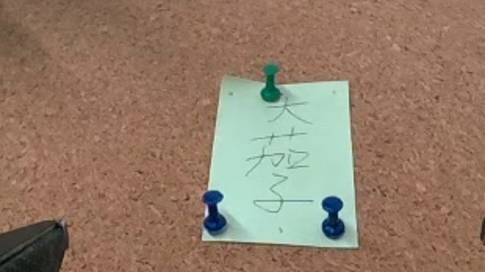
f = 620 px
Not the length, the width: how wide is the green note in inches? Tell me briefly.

About 2.0 in, judging by the image.

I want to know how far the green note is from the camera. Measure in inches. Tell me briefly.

The depth is 8.5 in.

